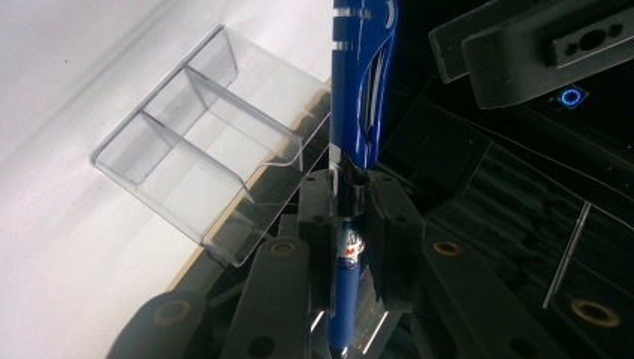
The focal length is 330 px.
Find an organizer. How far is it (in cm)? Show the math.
Position in the image: (217, 145)
Opposite edges: (161, 216), (278, 58)
Size in pixels = √((278 − 161)² + (216 − 58)²) = 197 px
True size ≈ 12.2 cm
Distance = focal length × true size / size in pixels = 330 × 12.2 / 197 = 20.4 cm
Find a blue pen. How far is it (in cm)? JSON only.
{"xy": [364, 29], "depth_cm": 7.0}
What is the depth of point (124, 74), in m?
0.18
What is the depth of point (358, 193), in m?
0.09
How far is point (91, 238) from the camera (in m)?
0.23
